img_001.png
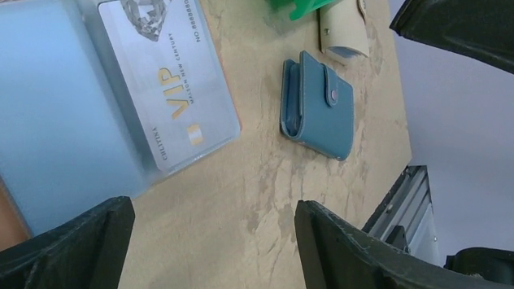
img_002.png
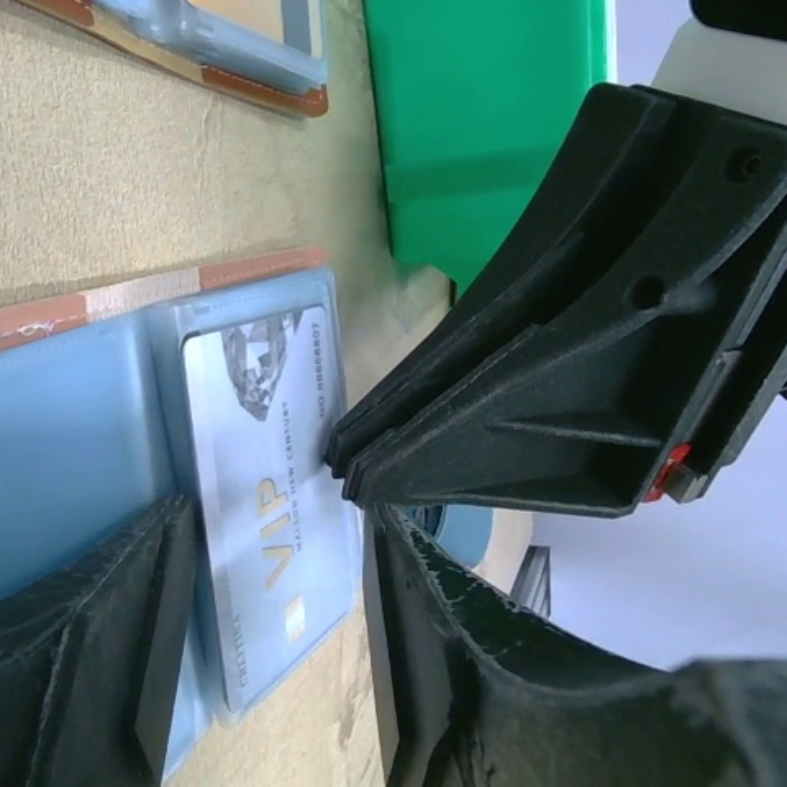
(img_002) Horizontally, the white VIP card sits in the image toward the left.
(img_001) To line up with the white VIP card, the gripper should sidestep left.
